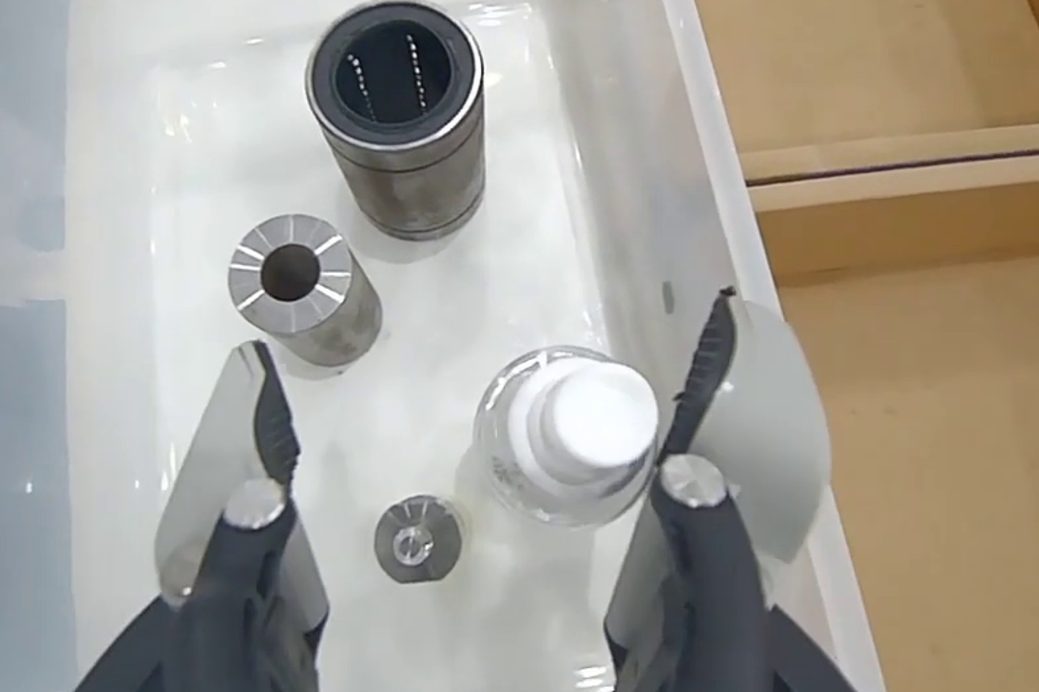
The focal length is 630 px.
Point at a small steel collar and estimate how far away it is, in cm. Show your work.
Position in the image: (415, 539)
Edge pixels: (418, 494), (418, 583)
Size in pixels = 583 - 494 = 89 px
Real size ≈ 2.4 cm
Depth = focal length · real size / size in pixels = 630 · 2.4 / 89 = 17.0 cm
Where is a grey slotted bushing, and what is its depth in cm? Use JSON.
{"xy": [303, 286], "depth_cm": 19.9}
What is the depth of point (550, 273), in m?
0.238
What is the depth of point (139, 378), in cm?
23.2
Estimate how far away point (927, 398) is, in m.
0.223
